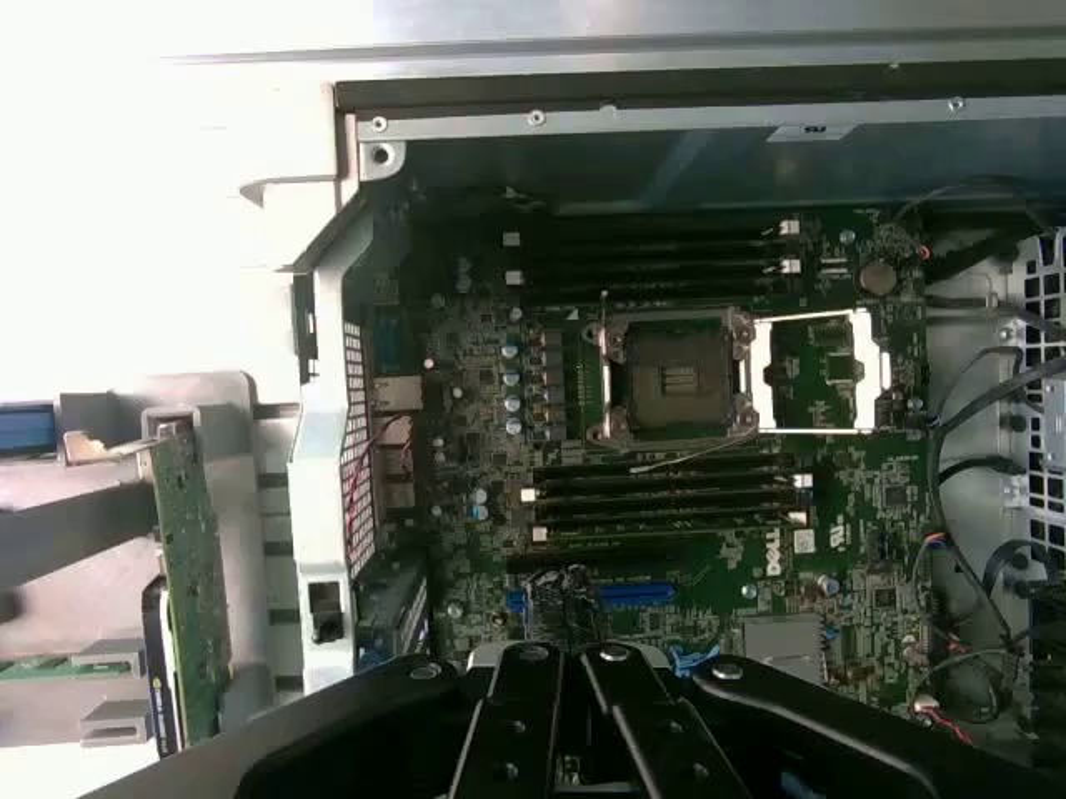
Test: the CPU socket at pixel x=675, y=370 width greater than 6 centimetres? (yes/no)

yes

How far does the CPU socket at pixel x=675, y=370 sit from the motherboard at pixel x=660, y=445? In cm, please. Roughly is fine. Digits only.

4

